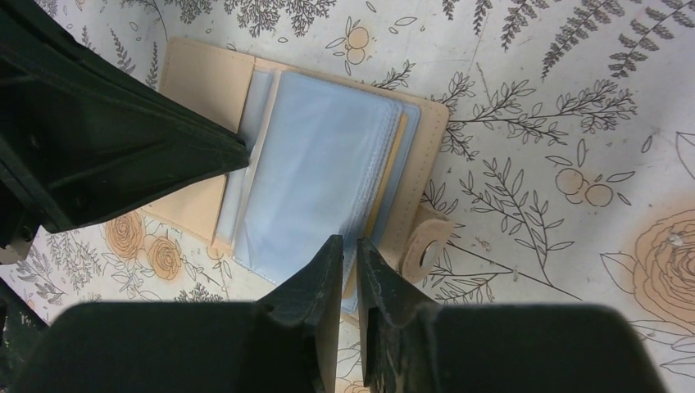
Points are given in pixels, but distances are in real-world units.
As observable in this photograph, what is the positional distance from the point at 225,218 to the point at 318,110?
83 millimetres

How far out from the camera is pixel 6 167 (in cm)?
12.3

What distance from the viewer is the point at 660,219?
4.65 inches

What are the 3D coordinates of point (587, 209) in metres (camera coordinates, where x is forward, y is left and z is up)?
(0.127, -0.085, -0.003)

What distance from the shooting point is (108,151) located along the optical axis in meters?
0.147

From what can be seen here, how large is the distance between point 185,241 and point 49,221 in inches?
2.92

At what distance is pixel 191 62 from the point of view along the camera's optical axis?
0.199 metres

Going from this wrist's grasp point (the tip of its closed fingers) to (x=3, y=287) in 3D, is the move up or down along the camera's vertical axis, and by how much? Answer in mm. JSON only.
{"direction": "down", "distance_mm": 57}

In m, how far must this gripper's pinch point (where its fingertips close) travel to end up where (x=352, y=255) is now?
0.007

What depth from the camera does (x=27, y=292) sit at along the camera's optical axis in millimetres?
286

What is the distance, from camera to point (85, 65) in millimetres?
134

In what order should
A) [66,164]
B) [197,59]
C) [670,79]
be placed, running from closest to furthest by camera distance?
[670,79]
[66,164]
[197,59]

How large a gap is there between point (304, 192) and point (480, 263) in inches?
3.17

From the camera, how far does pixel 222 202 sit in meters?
0.194

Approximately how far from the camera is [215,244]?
0.654 feet

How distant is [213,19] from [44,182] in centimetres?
11.7

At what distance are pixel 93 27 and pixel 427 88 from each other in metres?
0.233

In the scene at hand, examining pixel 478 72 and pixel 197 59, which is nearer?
pixel 478 72

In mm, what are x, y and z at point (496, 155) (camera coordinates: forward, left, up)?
(138, -57, 17)

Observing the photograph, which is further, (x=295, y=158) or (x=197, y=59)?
(x=197, y=59)

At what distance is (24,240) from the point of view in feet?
0.435

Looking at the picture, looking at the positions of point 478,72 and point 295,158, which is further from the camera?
point 295,158

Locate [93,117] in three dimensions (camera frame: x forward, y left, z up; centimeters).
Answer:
(13.7, 10.1, 3.3)

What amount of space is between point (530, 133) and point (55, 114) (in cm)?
17.8

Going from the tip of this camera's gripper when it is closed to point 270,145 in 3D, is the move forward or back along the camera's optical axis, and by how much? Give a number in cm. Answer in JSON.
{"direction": "forward", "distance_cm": 1.8}

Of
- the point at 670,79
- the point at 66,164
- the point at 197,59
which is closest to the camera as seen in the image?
the point at 670,79

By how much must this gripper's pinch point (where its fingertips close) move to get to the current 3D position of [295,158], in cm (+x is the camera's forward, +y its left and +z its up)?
(1.2, 2.4, 3.7)
